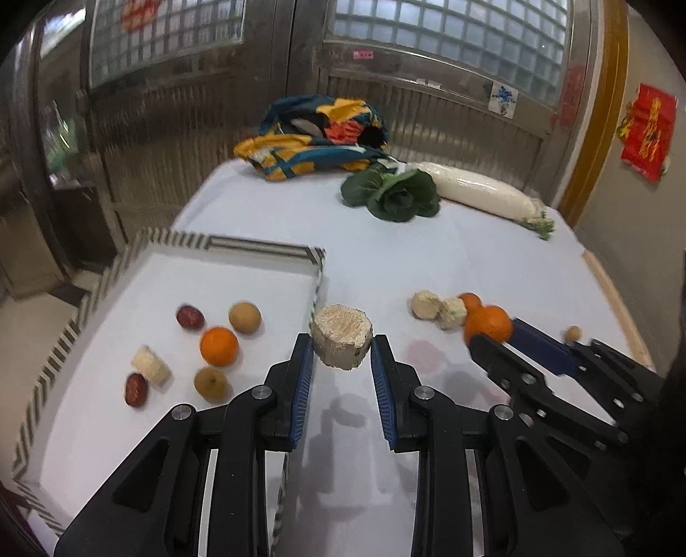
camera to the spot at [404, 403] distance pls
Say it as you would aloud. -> Seven centimetres.
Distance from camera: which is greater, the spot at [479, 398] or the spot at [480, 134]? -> The spot at [480, 134].
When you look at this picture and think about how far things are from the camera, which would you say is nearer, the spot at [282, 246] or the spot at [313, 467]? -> The spot at [313, 467].
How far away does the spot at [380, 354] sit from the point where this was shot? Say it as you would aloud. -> Ten centimetres.
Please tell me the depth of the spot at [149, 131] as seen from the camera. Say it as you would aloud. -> Fifty-six centimetres.
